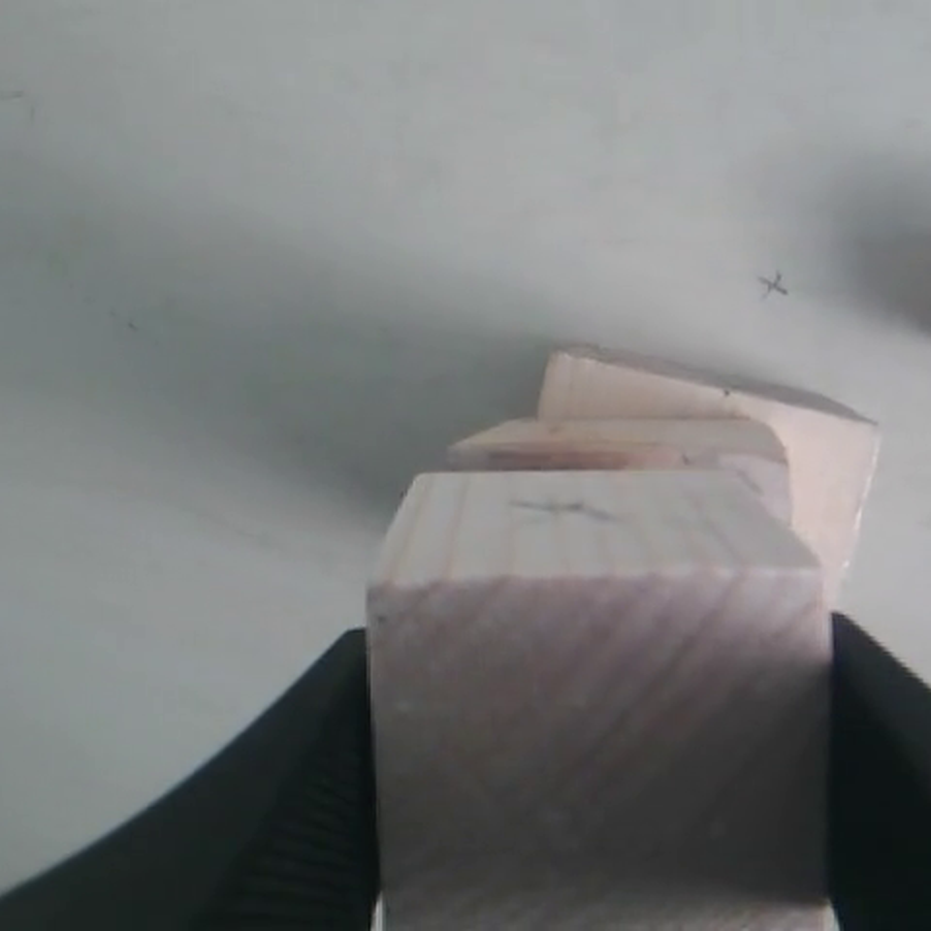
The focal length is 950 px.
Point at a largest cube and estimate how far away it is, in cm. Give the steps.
Position in the image: (602, 644)
Opposite edges: (373, 701), (827, 701)
Apparent size = 827 - 373 = 454 px
True size ≈ 4.8 cm
Distance from the camera = focal length × true size / apparent size = 950 × 4.8 / 454 = 10.0 cm
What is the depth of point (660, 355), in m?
0.302
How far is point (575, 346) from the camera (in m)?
0.301
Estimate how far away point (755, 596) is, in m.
0.100
